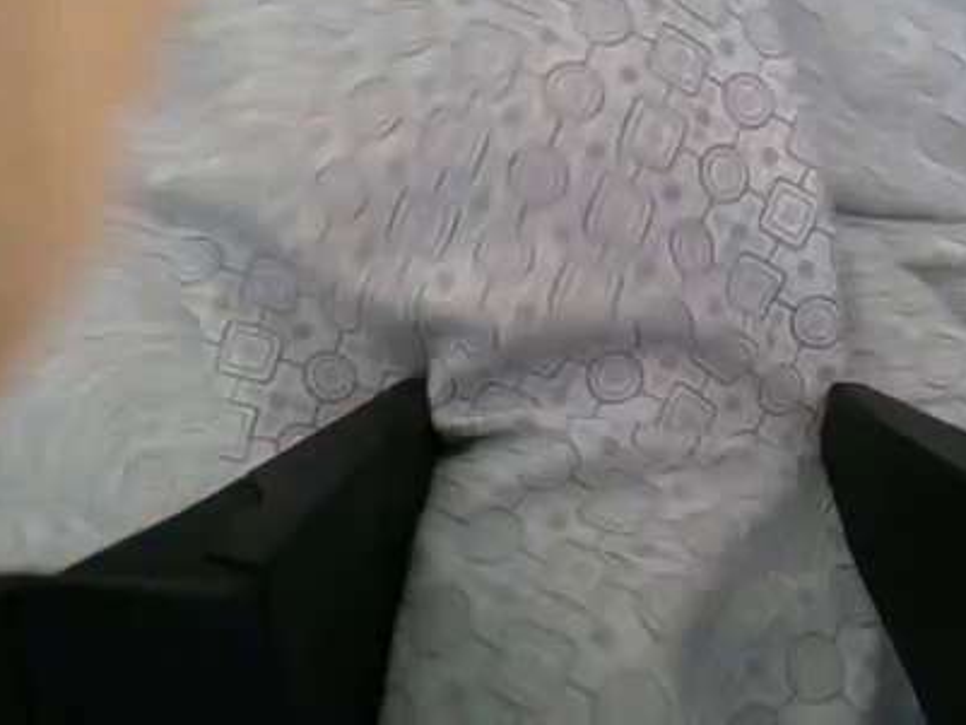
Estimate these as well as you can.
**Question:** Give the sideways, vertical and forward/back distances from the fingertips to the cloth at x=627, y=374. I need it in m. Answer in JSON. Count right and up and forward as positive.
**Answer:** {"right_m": -0.002, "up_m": 0.009, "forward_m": -0.002}

